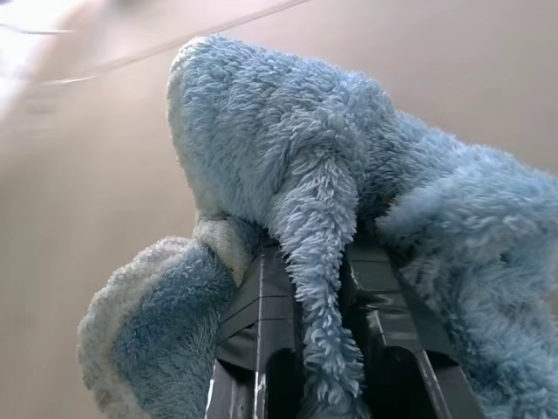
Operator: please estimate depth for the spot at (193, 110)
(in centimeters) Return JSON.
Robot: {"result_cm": 9.0}
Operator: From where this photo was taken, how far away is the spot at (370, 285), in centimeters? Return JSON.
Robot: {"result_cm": 6.4}
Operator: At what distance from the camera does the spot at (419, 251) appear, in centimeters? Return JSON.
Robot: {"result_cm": 7.4}
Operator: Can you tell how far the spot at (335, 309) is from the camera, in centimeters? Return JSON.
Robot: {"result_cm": 6.3}
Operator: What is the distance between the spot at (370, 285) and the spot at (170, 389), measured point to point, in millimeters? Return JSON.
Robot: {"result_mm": 57}
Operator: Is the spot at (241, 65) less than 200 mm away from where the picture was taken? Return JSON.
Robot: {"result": true}
